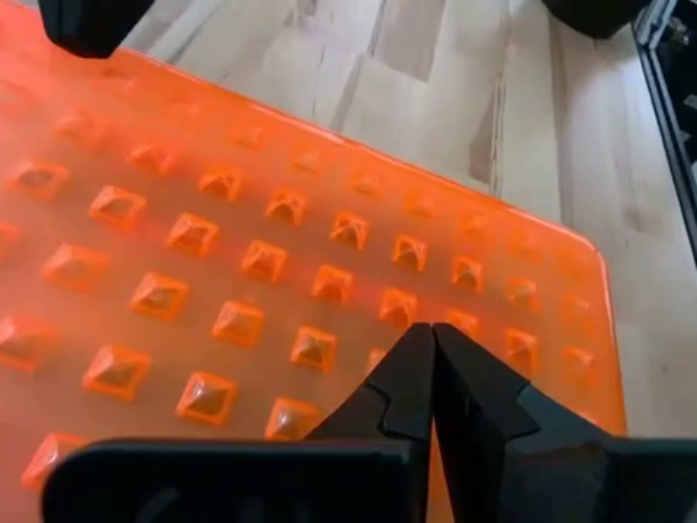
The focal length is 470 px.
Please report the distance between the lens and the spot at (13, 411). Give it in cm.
9.1 cm.
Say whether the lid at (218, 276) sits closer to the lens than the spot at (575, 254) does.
Yes.
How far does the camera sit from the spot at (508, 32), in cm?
35.2 cm.
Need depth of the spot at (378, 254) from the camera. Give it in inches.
5.1 in.
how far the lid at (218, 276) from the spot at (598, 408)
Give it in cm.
10.6 cm.
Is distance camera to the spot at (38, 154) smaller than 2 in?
No.
